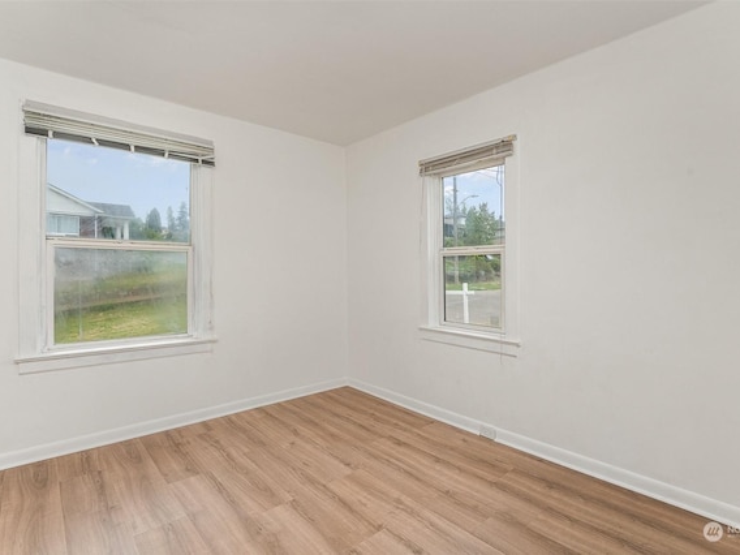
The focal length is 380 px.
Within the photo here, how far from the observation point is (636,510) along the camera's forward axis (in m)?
1.92

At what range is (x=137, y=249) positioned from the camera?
3047 mm

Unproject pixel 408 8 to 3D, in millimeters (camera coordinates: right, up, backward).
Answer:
(196, 1346, -1919)

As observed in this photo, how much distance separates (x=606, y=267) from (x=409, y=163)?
1867mm

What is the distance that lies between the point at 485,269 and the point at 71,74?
322 centimetres

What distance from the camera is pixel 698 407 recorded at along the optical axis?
1902mm

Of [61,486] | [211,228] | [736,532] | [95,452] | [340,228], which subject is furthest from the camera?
[340,228]

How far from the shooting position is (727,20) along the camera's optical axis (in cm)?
178

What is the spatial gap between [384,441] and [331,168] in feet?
8.93

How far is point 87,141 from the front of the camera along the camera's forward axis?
9.10 ft

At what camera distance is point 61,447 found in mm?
2680

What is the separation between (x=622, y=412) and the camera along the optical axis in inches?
85.2

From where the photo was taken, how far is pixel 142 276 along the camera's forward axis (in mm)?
3097

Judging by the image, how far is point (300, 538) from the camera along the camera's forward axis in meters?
1.80

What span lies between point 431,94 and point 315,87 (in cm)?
86

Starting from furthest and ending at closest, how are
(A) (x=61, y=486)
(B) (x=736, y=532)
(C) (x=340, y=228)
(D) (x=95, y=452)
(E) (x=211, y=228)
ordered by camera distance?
1. (C) (x=340, y=228)
2. (E) (x=211, y=228)
3. (D) (x=95, y=452)
4. (A) (x=61, y=486)
5. (B) (x=736, y=532)

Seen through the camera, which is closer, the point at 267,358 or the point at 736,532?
the point at 736,532

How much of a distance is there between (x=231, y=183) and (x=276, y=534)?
2692 mm

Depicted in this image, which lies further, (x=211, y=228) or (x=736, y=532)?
(x=211, y=228)

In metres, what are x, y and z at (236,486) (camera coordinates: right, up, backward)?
(-0.77, -1.21, -2.25)

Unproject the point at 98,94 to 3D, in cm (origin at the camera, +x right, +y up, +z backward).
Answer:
(-192, 130, -281)

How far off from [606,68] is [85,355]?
3851mm
